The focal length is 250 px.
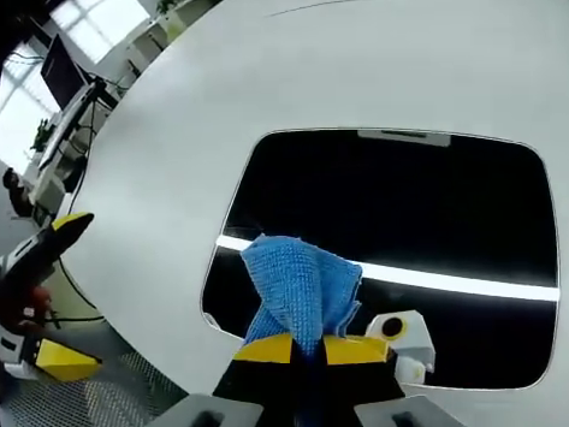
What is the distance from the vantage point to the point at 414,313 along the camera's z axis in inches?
4.42

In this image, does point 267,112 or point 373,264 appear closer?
point 373,264

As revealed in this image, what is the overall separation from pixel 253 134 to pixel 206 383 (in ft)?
0.71

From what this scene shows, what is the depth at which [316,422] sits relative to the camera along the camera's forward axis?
0.08 metres

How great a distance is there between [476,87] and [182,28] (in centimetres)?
392.4

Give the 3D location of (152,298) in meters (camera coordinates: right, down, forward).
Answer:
(-0.121, 0.076, 0.197)

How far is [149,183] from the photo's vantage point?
275 mm

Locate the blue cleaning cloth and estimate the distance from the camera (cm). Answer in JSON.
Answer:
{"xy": [301, 289], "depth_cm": 10.2}

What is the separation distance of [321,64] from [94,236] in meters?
0.39

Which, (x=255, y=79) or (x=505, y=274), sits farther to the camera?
(x=255, y=79)

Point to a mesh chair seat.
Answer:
(112, 411)

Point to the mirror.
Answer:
(425, 219)

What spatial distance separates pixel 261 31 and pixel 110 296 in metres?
0.47

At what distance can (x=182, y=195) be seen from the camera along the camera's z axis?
236 mm

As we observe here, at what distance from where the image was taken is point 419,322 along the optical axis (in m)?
0.11

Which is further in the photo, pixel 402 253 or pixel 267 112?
pixel 267 112

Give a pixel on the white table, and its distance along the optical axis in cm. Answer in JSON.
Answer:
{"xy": [377, 51], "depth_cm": 22.5}

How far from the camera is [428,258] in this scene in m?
0.12

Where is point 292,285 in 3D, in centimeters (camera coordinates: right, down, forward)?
(0.3, 3.0, 10.3)

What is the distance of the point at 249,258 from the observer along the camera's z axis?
0.12 meters

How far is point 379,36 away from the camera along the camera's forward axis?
0.24 metres
